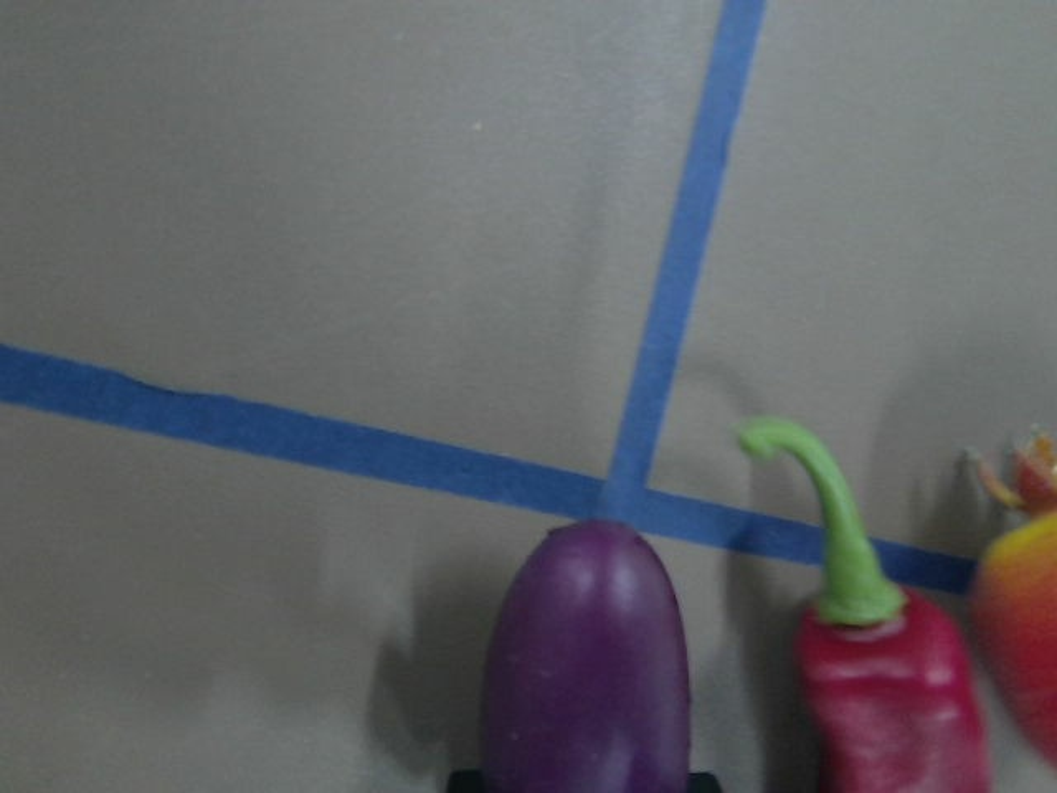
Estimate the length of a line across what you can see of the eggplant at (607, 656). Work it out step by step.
True size ~ 3.6 cm
Endpoints: (488, 656), (686, 656)
Size in pixels = 686 - 488 = 198 px
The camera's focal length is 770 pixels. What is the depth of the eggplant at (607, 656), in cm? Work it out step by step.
Depth = focal length * true size / size in pixels = 770 * 3.6 / 198 = 14.0 cm
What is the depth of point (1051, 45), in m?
0.193
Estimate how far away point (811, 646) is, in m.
0.167
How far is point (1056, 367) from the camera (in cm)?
20.4
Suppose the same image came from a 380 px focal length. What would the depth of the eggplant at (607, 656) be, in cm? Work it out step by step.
Depth = focal length * true size / size in pixels = 380 * 3.6 / 198 = 6.9 cm
